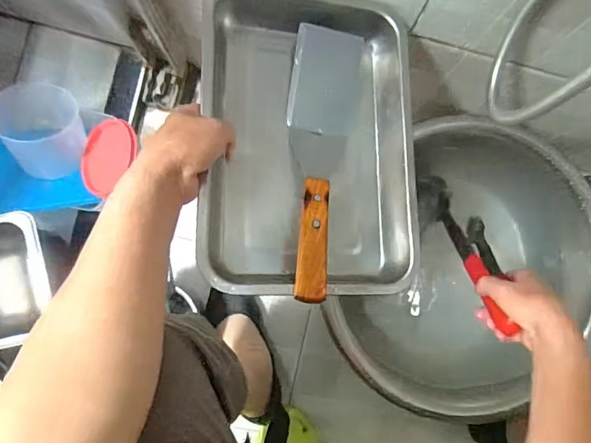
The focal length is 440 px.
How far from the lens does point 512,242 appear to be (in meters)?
0.763

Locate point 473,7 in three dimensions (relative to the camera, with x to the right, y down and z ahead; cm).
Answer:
(18.4, -22.0, 45.0)

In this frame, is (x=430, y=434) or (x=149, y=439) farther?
(x=430, y=434)

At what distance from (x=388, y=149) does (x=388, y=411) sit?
0.558m

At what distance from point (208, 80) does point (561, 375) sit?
1.375 feet

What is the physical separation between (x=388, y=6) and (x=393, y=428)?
70.3cm

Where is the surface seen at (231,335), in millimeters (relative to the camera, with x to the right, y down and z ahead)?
(-102, 184, 707)

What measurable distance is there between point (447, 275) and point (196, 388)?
49.4 cm

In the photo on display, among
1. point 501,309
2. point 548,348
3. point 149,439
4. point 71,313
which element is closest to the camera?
point 71,313

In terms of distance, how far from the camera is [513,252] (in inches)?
30.01

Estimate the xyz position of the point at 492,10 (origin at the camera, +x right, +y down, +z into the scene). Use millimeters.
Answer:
(202, -215, 445)

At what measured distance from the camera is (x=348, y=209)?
1.541ft

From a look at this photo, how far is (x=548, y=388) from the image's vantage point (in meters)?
0.379

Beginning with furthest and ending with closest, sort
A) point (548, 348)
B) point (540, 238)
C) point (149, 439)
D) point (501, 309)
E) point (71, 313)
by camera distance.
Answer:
point (540, 238) → point (501, 309) → point (548, 348) → point (149, 439) → point (71, 313)

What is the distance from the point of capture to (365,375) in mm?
629

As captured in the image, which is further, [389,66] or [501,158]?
[501,158]

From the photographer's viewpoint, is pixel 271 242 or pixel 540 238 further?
pixel 540 238

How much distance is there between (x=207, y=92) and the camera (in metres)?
0.412

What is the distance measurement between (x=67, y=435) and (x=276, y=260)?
0.230 m

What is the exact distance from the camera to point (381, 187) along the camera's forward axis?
18.35 inches

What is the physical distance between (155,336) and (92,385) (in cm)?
5.5

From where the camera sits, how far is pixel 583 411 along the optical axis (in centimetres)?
35.9

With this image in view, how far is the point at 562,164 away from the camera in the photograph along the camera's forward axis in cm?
67.1
